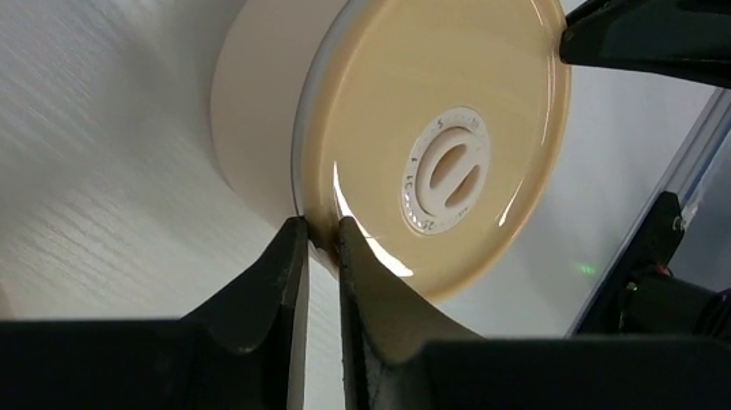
* **the tan lid at (453, 42) approach depth from the gripper tips:** 4.1 cm
* **the tan lid at (453, 42) L/R of the jaws:** Right
